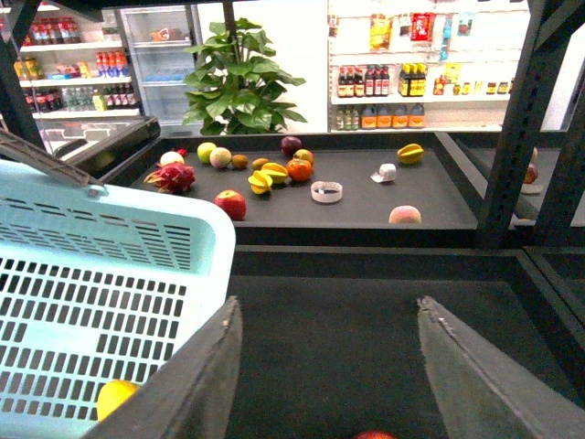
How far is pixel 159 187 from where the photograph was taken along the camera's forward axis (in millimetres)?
1201

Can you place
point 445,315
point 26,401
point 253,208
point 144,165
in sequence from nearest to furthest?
1. point 445,315
2. point 26,401
3. point 253,208
4. point 144,165

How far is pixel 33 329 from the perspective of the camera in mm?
459

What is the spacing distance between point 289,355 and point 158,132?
1.256 m

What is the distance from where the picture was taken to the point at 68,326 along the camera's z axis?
1.525ft

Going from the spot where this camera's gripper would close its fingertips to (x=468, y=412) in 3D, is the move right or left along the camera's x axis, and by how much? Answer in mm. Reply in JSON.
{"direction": "right", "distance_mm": 28}

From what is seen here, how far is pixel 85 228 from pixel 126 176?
98.0 centimetres

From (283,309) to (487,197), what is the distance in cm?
48.2

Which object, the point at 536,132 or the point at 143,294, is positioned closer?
the point at 143,294

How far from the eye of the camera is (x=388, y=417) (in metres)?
0.540

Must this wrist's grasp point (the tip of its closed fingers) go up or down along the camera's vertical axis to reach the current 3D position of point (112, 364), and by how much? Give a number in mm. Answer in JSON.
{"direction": "down", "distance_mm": 154}

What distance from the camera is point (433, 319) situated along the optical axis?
87mm

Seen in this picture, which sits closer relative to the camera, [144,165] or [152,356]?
[152,356]

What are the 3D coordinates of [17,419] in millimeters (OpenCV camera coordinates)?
(-326, 232, 428)

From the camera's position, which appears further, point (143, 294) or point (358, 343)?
point (358, 343)

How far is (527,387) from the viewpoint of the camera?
65 mm

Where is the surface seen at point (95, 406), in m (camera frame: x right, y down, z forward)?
(-0.237, 0.220, 0.433)

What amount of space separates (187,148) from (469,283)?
1223mm

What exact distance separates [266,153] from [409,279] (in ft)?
2.984

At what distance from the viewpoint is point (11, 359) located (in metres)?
0.452

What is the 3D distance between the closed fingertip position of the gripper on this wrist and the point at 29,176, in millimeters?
323

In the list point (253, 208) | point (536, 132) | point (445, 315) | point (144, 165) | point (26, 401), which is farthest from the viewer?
point (144, 165)

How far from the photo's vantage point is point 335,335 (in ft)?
2.223

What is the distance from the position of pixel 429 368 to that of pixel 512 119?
2.284ft

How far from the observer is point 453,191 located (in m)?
1.118

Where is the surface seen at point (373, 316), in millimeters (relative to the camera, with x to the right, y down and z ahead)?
(157, 182, 710)

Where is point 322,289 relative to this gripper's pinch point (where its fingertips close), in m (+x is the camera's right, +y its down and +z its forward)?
(0.055, 0.118, 0.682)
